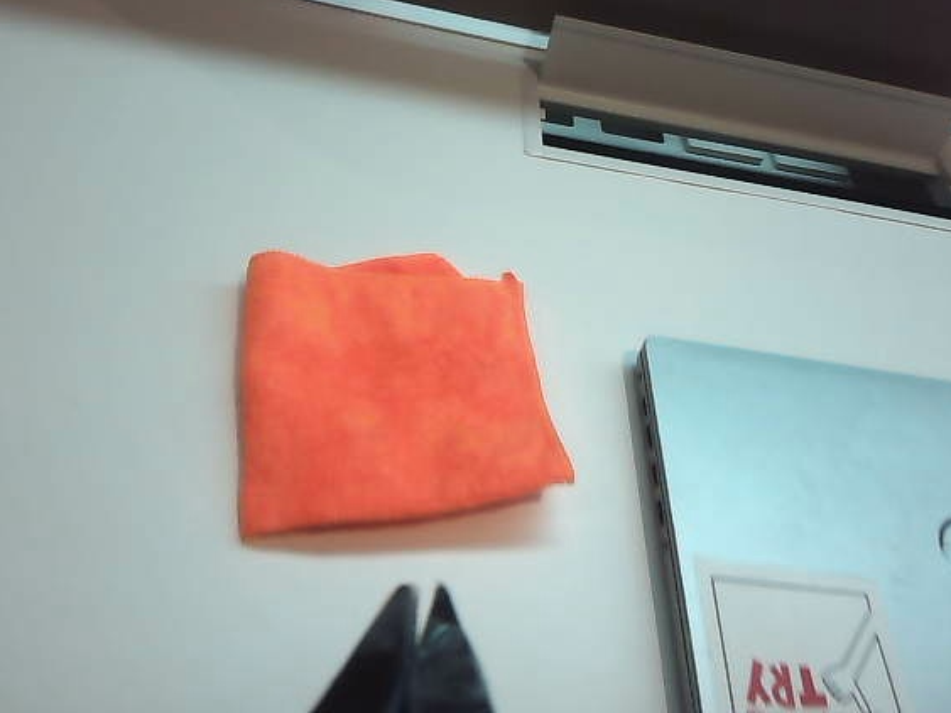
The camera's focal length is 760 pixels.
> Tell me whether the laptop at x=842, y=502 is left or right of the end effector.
right
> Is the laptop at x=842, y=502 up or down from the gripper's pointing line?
down
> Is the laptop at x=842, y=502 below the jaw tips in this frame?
no
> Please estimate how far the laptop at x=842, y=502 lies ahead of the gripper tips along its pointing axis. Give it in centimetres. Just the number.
23.3
